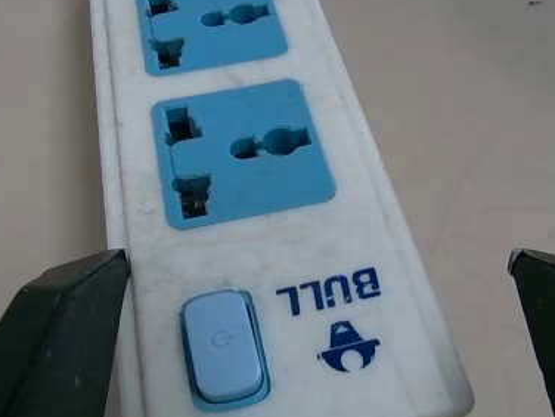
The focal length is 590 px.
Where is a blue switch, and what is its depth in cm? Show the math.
Position in the image: (226, 363)
Edges: (212, 292), (235, 408)
Span in pixels = sqrt((235 - 212)^2 + (408 - 292)^2) = 118 px
Actual span ≈ 2.0 cm
Distance = focal length * actual span / span in pixels = 590 * 2.0 / 118 = 10.0 cm
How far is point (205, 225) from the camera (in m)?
0.111
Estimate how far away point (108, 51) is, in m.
0.143
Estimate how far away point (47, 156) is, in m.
0.165
